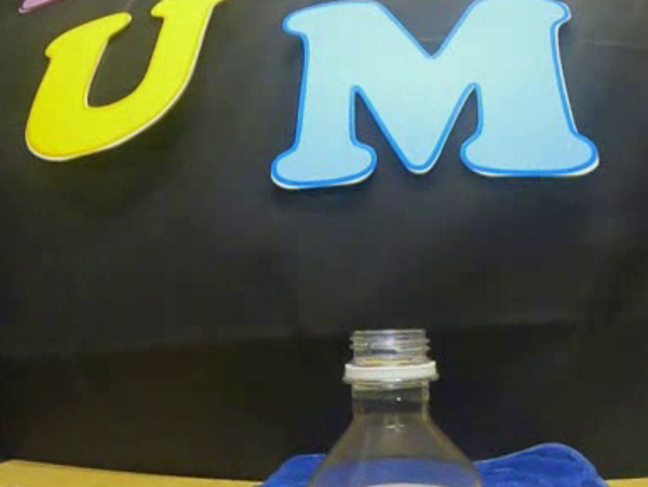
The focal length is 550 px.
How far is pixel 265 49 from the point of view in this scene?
625mm

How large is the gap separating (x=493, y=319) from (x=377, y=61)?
35.6cm

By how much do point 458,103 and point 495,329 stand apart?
0.922ft

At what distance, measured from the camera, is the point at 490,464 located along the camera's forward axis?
1.503 feet

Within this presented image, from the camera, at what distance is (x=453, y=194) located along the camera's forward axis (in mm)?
538

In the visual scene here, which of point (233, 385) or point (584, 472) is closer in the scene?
point (584, 472)

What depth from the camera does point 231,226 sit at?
1.899 feet

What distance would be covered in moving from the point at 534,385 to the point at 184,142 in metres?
0.50

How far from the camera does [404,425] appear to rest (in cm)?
14.1

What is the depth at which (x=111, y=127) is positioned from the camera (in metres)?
0.64

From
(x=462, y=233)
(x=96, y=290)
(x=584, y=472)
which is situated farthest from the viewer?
(x=96, y=290)

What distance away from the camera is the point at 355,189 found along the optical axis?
55.8 centimetres

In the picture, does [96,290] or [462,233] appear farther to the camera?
[96,290]

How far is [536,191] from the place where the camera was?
1.719 ft

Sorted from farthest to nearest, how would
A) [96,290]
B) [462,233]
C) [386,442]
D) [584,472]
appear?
[96,290] → [462,233] → [584,472] → [386,442]

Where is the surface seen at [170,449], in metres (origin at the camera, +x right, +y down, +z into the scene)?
(-0.190, 0.257, 0.569)

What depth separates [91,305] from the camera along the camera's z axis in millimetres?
612

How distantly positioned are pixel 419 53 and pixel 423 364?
53.0 centimetres

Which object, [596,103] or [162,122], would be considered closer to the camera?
[596,103]

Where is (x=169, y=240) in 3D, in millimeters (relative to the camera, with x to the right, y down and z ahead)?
(-176, -12, 595)

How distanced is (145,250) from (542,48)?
1.715 feet

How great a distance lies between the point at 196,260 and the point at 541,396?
403 millimetres

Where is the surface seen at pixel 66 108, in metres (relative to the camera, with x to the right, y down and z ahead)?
(-0.366, -0.236, 0.673)
